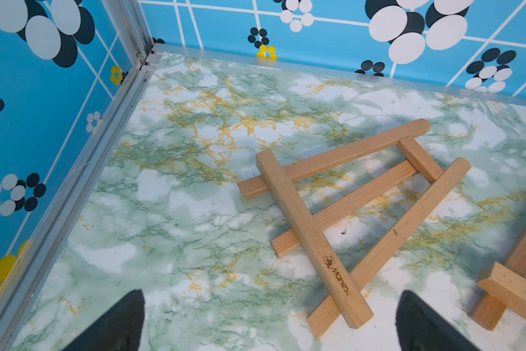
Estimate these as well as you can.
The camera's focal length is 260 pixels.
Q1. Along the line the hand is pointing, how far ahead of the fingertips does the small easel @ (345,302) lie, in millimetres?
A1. 95 millimetres

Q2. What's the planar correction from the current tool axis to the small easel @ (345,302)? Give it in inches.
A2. right: 3.0 inches, down: 5.2 inches

